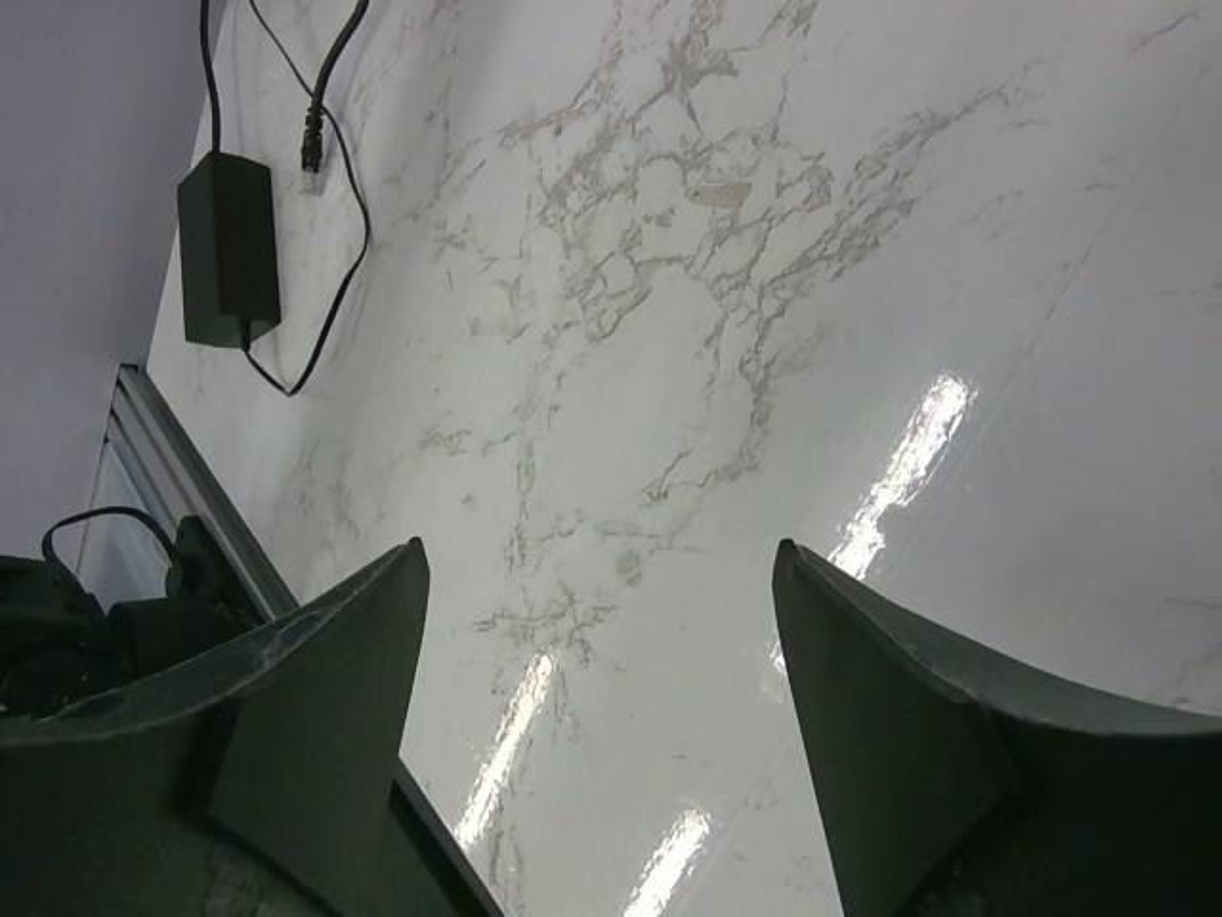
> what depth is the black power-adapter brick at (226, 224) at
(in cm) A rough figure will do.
about 44 cm
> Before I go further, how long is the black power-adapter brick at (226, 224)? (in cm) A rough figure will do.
about 12 cm
